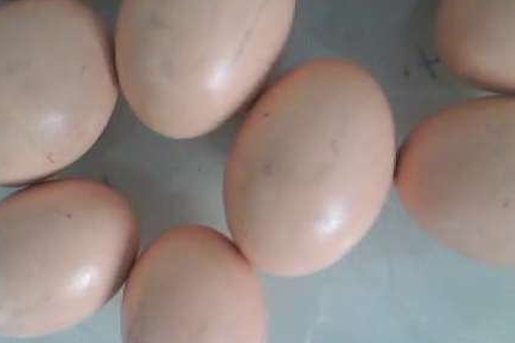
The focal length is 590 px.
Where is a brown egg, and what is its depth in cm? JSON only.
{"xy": [193, 317], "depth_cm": 15.9}
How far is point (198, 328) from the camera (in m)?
0.160
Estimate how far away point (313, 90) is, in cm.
14.7
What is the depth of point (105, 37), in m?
0.158
